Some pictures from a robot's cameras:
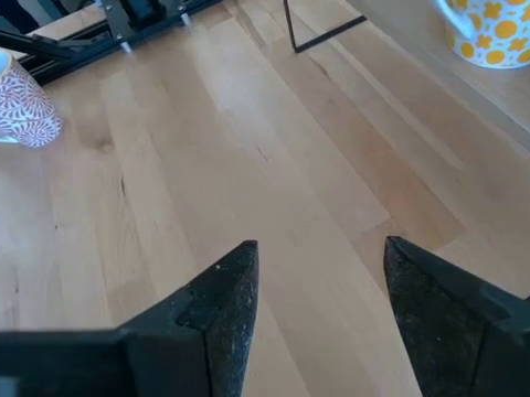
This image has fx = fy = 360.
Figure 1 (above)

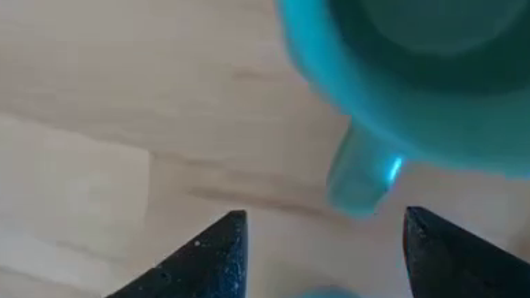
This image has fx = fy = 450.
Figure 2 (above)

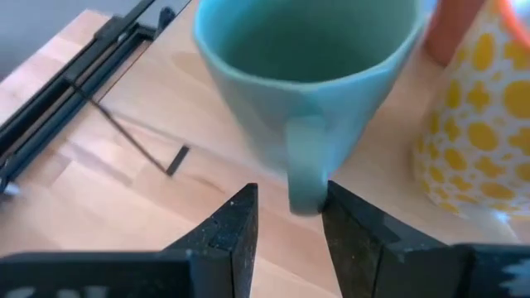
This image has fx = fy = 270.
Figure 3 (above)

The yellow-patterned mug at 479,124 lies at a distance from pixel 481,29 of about 3.3 cm.
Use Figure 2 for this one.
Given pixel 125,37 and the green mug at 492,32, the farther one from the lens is pixel 125,37.
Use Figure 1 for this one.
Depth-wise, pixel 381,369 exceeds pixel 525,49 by 8.0 cm.
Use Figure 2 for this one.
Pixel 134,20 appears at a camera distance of 20.1 cm.
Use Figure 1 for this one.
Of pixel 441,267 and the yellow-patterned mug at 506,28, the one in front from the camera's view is pixel 441,267.
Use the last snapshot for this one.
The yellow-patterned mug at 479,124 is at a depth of 9.7 cm.
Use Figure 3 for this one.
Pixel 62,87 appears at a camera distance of 43.4 cm.
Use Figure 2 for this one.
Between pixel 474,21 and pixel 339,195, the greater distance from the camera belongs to pixel 339,195.
